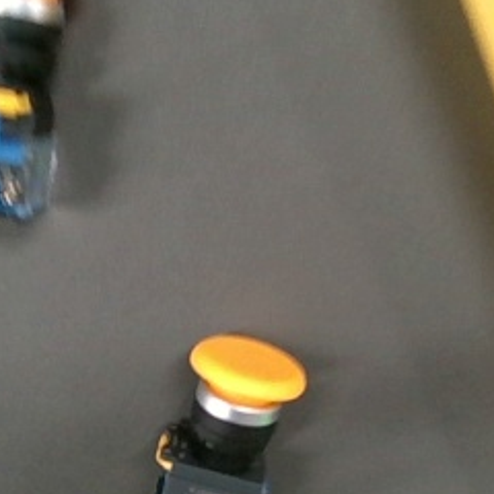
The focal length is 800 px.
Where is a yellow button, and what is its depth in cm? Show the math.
Pixel: (250, 371)
Edges: (189, 357), (305, 386)
Span in pixels = √((305 − 189)² + (386 − 357)²) = 120 px
Real span ≈ 3.9 cm
Depth = focal length × real span ÷ span in pixels = 800 × 3.9 ÷ 120 = 26.0 cm
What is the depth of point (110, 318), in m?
0.28
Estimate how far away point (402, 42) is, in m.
0.25
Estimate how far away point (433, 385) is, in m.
0.29
